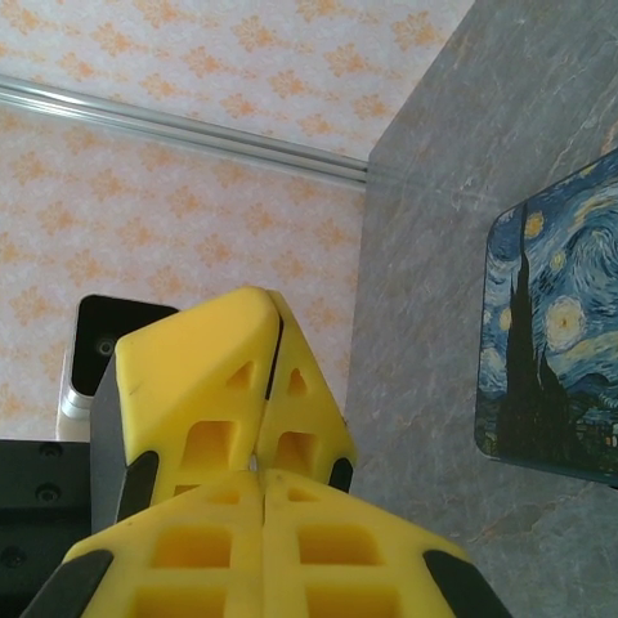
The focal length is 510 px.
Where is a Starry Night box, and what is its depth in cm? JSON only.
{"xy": [574, 395], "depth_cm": 19.6}
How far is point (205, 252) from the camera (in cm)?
79.8
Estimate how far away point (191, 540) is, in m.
0.07
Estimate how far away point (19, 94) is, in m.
0.79
